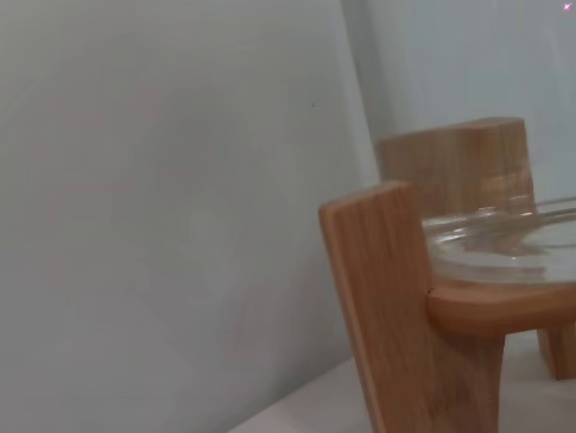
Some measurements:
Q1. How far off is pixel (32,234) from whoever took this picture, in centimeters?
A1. The camera is separated from pixel (32,234) by 34.5 centimeters.

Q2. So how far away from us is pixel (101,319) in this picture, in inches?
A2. Pixel (101,319) has a depth from the camera of 14.7 inches.

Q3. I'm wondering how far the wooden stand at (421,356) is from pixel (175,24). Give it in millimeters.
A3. The direct distance between pixel (175,24) and the wooden stand at (421,356) works out to 224 millimeters.

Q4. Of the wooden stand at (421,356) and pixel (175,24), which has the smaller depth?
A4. Between pixel (175,24) and the wooden stand at (421,356), the nearer to the camera turns out to be the wooden stand at (421,356).

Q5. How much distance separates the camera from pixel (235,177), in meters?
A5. Pixel (235,177) appears at a camera distance of 0.424 meters.

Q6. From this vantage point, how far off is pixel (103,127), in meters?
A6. Pixel (103,127) lies at roughly 0.365 meters from the camera.

